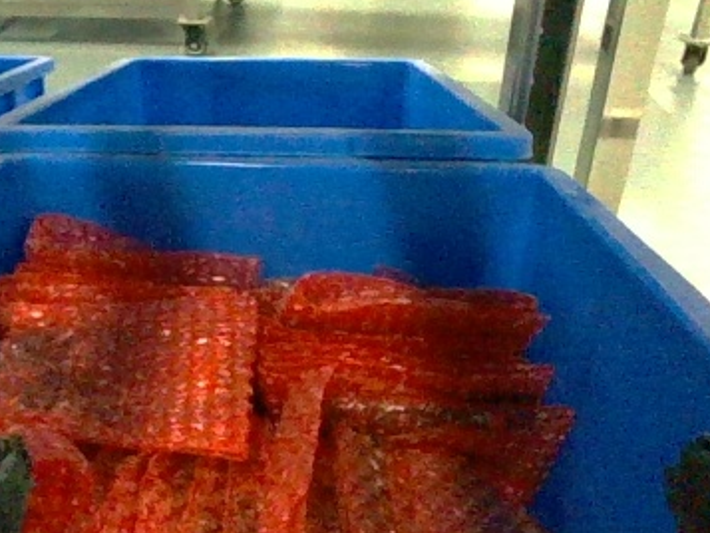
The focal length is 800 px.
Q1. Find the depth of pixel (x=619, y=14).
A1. 74.5 cm

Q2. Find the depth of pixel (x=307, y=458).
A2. 33.2 cm

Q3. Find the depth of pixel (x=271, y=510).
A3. 31.0 cm

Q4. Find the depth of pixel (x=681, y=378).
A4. 29.6 cm

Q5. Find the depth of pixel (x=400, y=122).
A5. 95.4 cm

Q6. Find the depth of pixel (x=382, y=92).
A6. 94.2 cm

